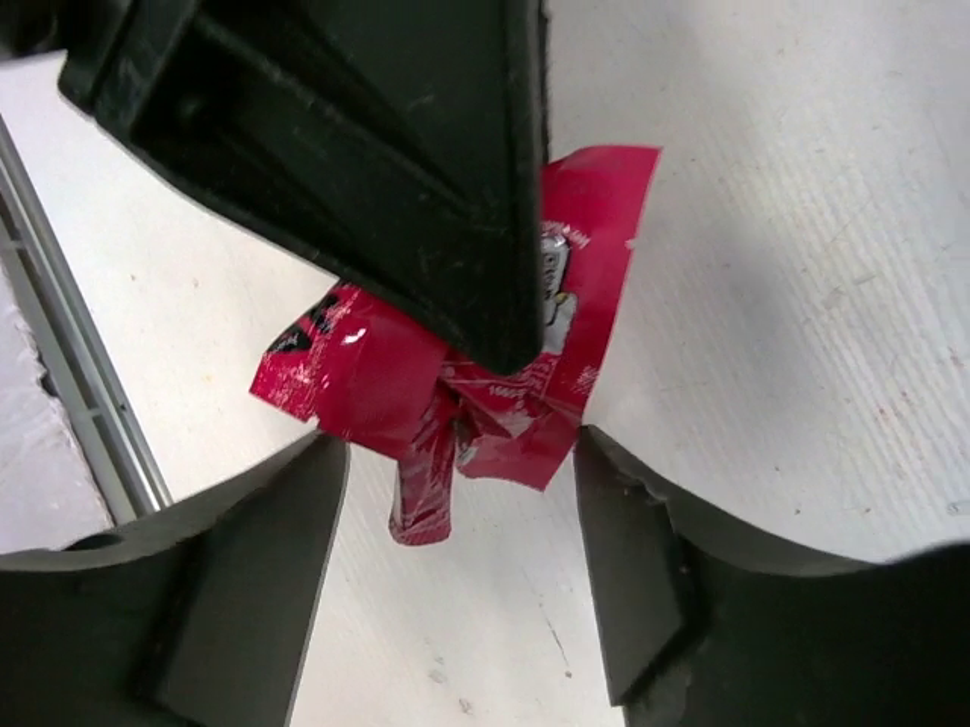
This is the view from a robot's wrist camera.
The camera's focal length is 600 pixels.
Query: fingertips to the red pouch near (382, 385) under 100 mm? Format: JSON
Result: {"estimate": true}
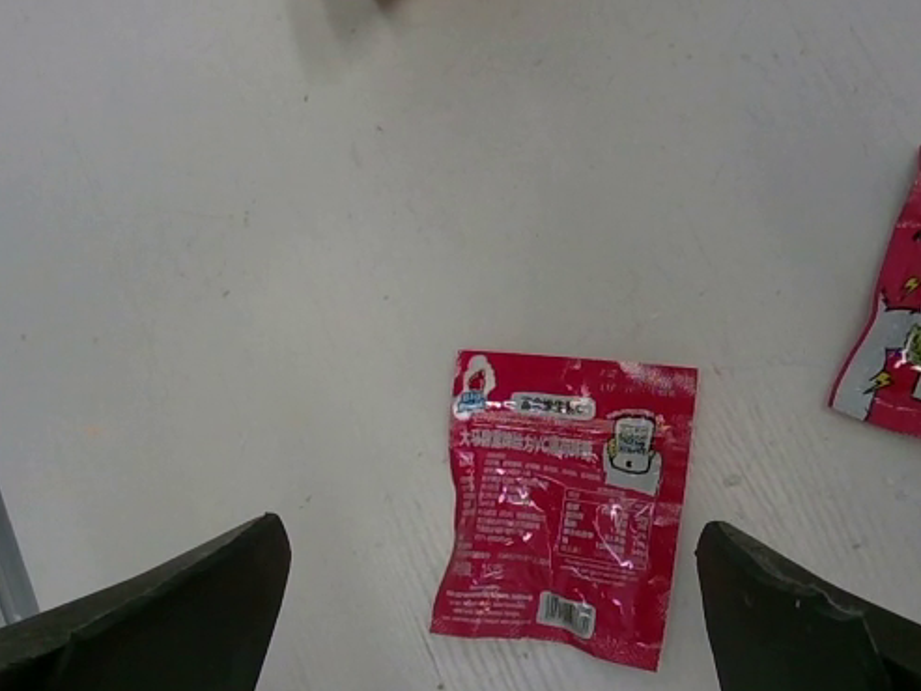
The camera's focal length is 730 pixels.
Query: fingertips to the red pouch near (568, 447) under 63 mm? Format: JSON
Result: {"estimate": false}
